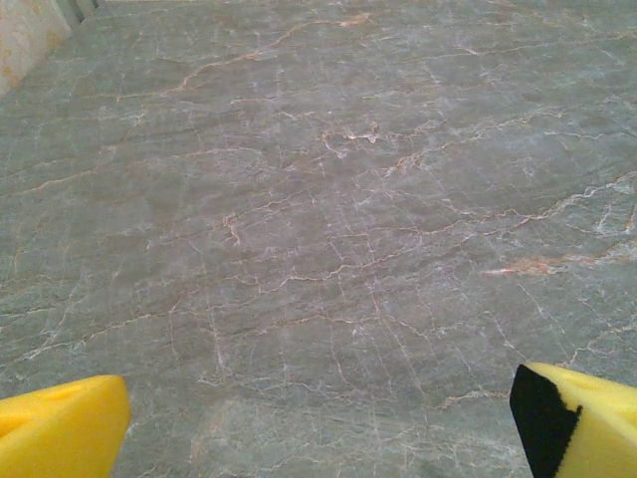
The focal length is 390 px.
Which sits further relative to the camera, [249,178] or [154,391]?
[249,178]

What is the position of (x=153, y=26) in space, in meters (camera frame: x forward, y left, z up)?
(0.378, 0.156, 0.208)

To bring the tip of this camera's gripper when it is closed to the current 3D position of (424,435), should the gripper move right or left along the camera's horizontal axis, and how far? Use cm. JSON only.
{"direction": "right", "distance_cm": 4.1}

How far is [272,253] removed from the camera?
0.204m

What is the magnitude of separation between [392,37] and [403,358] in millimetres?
285

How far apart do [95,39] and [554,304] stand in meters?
0.431

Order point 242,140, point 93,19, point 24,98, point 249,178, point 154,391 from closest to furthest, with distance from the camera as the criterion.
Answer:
point 154,391 < point 249,178 < point 242,140 < point 24,98 < point 93,19

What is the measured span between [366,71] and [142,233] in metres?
0.208

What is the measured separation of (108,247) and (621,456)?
223 mm

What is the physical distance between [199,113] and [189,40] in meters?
0.118

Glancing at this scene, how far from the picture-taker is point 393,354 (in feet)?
0.551

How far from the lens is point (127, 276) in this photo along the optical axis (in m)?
0.201

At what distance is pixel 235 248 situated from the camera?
20.8 cm

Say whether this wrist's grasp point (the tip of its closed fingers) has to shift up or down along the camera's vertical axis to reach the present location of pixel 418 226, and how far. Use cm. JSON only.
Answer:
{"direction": "up", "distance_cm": 4.2}

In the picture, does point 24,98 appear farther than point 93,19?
No

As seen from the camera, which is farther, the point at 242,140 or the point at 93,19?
the point at 93,19

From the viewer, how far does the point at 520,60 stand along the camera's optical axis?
30.3 cm

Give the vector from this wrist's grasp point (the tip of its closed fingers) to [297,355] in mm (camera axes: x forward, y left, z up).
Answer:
(77, 8, -15)

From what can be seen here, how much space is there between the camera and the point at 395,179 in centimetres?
23.1

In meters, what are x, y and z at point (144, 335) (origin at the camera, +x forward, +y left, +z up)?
(0.180, 0.078, -0.044)

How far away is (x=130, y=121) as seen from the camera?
0.283m

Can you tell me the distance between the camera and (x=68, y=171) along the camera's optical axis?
0.834 feet

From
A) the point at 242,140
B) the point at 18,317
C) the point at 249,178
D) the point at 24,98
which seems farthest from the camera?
the point at 24,98

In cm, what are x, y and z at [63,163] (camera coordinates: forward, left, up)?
(25.9, 16.7, 5.1)

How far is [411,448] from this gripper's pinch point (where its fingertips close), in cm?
7.6

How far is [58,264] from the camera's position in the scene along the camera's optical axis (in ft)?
0.684
